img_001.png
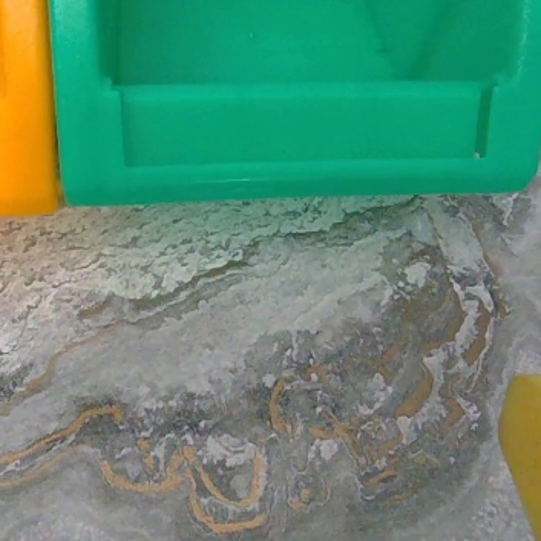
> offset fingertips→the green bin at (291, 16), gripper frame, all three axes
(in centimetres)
3.5 to the right, 3.1 up, 16.9 forward
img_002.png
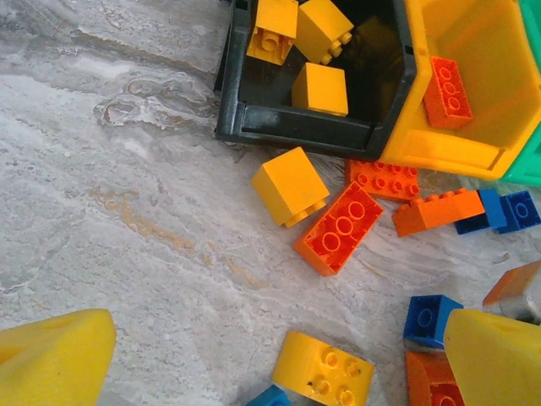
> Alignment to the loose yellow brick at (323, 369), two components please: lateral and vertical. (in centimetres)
2.7 to the right, 10.2 down
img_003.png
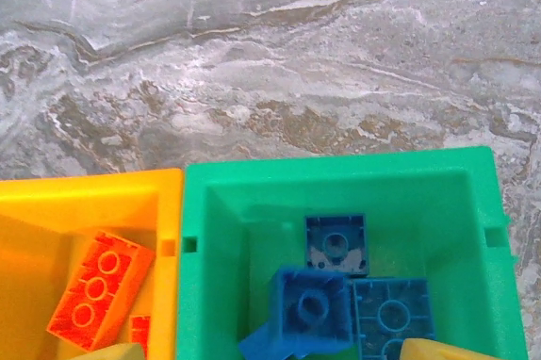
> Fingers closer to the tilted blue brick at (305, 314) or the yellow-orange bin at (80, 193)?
tilted blue brick
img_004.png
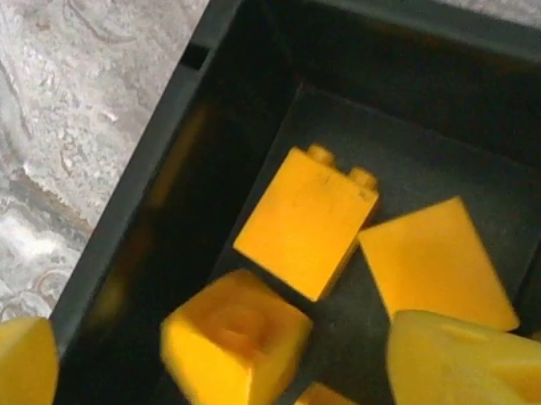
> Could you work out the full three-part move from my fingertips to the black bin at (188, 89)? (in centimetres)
0.8 to the left, 2.5 up, 6.3 forward
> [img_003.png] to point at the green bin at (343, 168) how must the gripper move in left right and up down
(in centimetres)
2.8 to the right, 2.9 up
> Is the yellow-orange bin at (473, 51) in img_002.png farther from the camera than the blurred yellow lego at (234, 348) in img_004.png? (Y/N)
Y
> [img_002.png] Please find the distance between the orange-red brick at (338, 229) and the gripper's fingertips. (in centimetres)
14.1
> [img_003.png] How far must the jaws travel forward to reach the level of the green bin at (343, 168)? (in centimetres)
6.8
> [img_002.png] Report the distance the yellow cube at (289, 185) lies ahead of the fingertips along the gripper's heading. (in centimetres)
12.8
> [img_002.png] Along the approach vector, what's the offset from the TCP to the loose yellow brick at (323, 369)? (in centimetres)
6.6
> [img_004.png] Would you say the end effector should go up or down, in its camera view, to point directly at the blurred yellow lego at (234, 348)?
down
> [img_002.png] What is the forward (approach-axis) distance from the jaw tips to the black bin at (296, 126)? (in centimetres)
15.2
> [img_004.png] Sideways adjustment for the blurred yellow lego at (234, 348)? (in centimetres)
0.5 to the right
